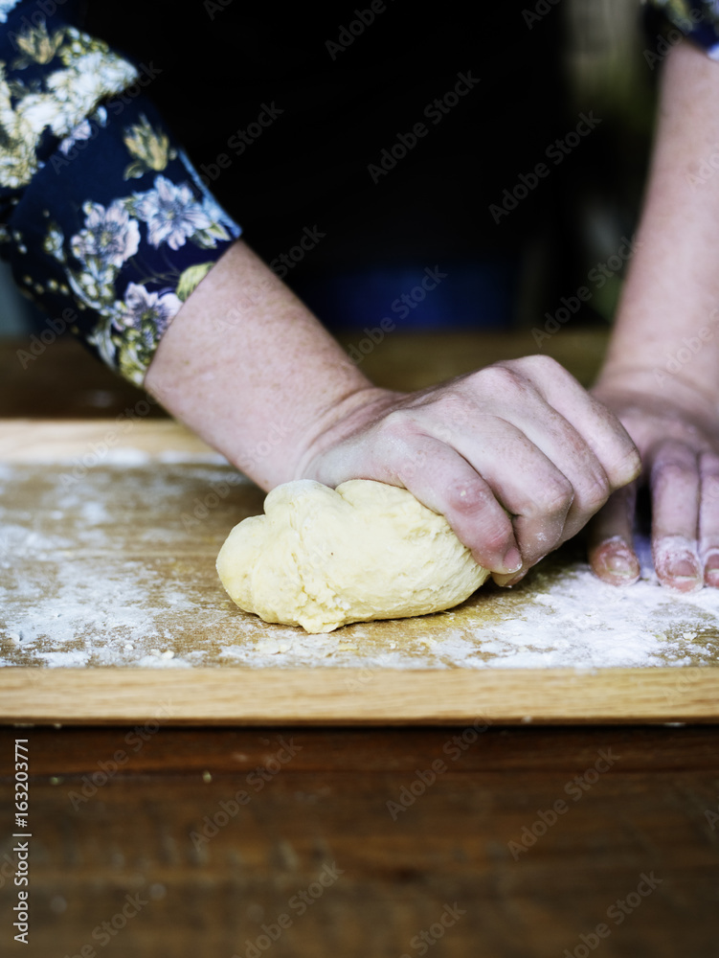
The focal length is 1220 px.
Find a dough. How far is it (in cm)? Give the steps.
Pixel: (346, 558)
Endpoints: (217, 558), (487, 571)
Size in the image = sqrt((487 - 217)^2 + (571 - 558)^2) = 270 px
Actual size ≈ 13.5 cm
Distance from the camera = focal length * actual size / size in the image = 1220 * 13.5 / 270 = 61.0 cm
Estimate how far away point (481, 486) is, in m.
0.585
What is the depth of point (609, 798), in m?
0.520
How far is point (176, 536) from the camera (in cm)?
74.3
